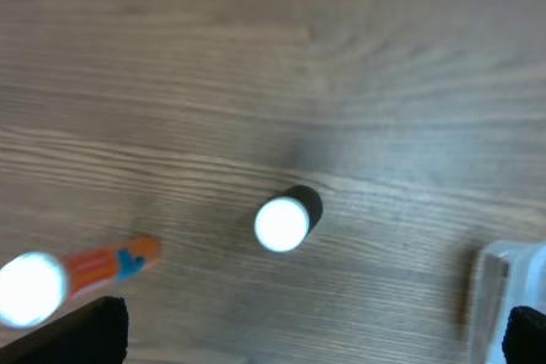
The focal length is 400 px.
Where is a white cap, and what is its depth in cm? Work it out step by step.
Location: (27, 290)
Endpoints: (5, 266), (51, 313)
Size in the image = sqrt((51 - 5)**2 + (313 - 266)**2) = 66 px
Real size ~ 3.2 cm
Distance from the camera = focal length * real size / size in the image = 400 * 3.2 / 66 = 19.4 cm
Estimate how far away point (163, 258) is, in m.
0.333
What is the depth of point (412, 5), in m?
0.336
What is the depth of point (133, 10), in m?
0.342
